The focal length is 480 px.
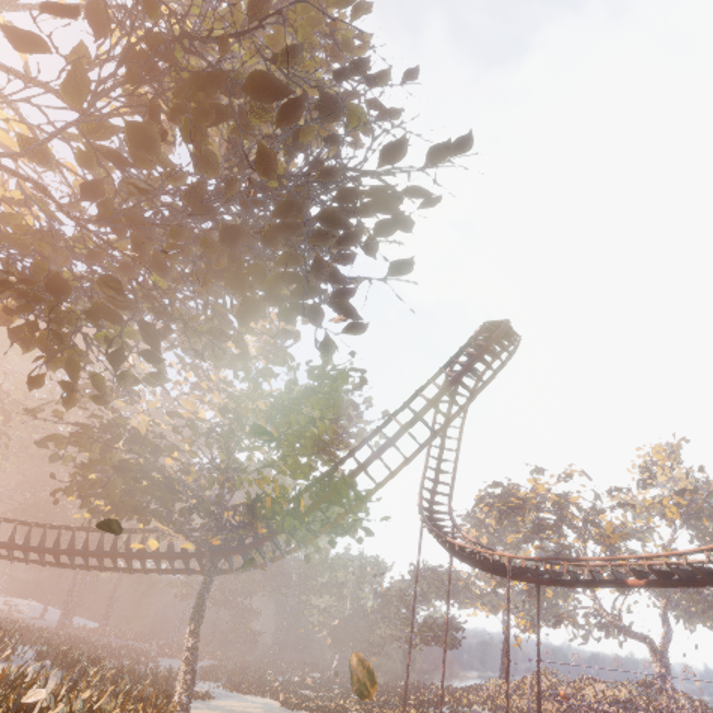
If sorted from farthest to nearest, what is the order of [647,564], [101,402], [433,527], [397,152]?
[433,527]
[647,564]
[101,402]
[397,152]

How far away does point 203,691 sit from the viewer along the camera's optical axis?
3516 centimetres

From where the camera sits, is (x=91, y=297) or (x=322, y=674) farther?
(x=322, y=674)

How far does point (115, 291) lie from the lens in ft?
19.3

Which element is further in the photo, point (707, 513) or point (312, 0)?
point (707, 513)

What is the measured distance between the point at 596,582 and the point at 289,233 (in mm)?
19548

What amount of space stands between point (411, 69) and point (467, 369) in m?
13.8

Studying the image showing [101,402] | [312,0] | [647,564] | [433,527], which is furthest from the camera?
[433,527]

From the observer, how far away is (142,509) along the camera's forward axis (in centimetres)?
1965

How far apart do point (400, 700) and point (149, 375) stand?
44277 millimetres

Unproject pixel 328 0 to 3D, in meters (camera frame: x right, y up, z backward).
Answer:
(-0.41, 6.24, -9.34)

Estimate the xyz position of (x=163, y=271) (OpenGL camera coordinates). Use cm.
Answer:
(-266, 114, -726)

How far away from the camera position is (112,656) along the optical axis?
138 ft

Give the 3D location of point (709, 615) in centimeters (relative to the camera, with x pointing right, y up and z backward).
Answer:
(5252, -3858, -6300)

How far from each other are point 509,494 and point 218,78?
171ft

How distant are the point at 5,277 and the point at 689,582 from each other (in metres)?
20.9

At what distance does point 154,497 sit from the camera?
2020 cm

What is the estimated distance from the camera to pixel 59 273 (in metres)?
7.65

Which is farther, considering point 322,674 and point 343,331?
point 322,674

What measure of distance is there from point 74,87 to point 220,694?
134 feet

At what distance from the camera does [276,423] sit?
23.3 meters

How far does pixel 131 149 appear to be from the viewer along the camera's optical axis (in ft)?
18.9

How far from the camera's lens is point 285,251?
735 centimetres
